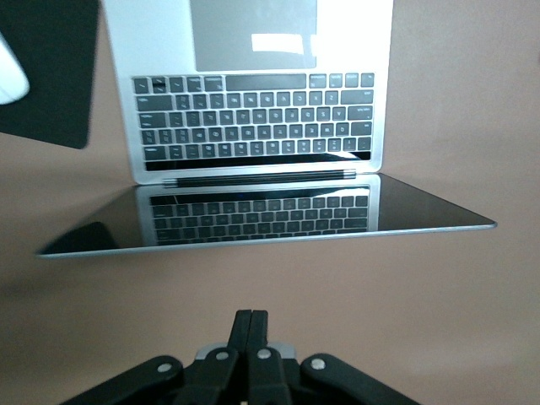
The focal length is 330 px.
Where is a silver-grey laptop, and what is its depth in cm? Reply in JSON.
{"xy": [254, 90], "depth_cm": 36.8}
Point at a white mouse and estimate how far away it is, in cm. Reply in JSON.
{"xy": [13, 82], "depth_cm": 33.0}
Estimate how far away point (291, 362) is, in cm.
12.0
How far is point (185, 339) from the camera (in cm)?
46.0
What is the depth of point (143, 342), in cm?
45.4
